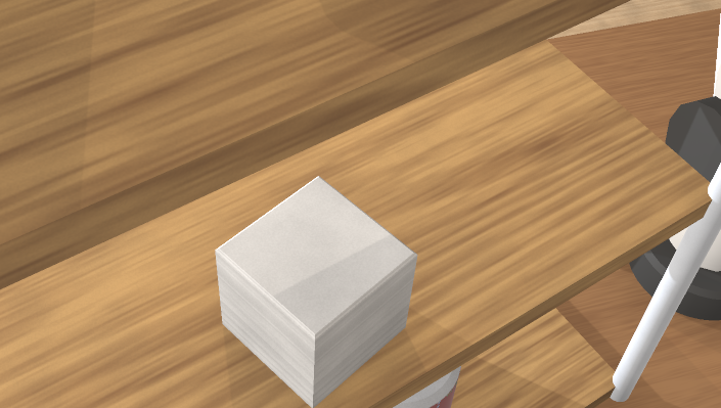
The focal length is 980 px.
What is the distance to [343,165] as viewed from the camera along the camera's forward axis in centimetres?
51.0

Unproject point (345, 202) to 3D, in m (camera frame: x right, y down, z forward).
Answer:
(-0.007, 0.000, 0.418)

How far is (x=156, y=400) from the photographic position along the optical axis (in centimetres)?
42.0

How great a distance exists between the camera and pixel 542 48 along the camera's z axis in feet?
1.889

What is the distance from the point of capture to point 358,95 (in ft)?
0.864

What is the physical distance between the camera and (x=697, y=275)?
0.702 meters

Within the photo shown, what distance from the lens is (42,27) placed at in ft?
0.882

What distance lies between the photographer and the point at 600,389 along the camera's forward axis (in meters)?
0.661

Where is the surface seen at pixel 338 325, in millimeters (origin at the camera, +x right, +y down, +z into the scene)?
(-9, 48, 385)

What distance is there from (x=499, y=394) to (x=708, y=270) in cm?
18.4

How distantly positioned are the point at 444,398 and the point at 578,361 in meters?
0.174

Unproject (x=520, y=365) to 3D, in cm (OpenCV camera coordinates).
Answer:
(10.9, 11.0, 67.0)

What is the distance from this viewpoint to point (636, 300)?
728 mm

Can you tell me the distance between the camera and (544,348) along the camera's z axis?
679 millimetres
